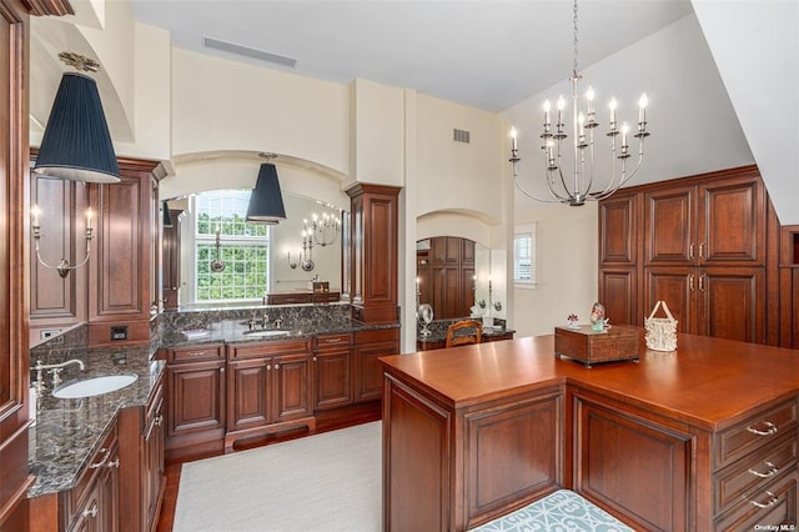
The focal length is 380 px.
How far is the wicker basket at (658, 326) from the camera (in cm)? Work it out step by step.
Edge pixels: (660, 300), (660, 352)
Physical span ~ 32.3 cm
Span in the image = 352 - 300 = 52 px
Distance = focal length * physical span / span in the image = 380 * 32.3 / 52 = 236.0 cm
